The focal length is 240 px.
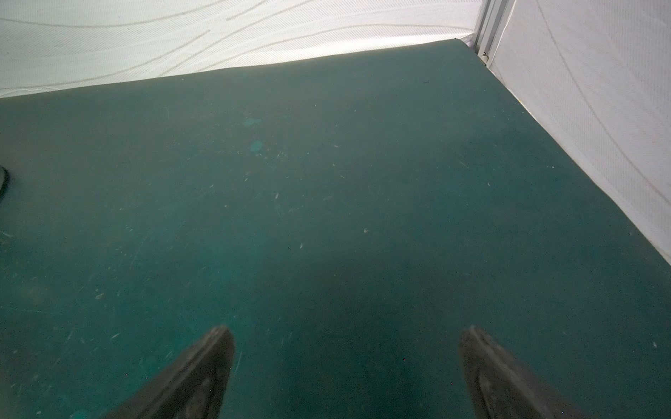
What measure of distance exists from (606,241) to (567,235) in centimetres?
2.7

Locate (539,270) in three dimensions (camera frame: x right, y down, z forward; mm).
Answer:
(151, 42, 175)

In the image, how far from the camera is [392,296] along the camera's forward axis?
171mm

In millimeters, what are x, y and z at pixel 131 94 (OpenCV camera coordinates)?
(-302, -159, 356)

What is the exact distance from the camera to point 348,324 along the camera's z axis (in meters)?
0.162

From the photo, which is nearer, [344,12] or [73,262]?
[73,262]

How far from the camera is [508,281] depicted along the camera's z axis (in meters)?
0.172

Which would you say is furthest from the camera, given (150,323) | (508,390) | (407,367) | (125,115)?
(125,115)

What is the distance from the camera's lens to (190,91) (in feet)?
1.153

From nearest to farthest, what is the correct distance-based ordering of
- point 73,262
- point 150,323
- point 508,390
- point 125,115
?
point 508,390 → point 150,323 → point 73,262 → point 125,115

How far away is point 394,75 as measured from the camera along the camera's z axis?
13.49 inches

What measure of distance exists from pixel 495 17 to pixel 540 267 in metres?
0.340

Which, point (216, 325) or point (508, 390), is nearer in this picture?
point (508, 390)

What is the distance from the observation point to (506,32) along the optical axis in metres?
0.323

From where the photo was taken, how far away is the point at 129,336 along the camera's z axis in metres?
0.166

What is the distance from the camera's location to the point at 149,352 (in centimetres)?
15.9

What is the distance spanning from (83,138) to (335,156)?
0.314 meters

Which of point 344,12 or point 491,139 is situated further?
point 344,12

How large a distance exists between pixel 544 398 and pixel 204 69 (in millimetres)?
482

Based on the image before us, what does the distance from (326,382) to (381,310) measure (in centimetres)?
5.3

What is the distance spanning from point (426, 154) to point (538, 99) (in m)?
0.162

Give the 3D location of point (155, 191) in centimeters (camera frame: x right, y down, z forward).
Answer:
(-17.9, -1.7, 24.1)

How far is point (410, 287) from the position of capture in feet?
0.569
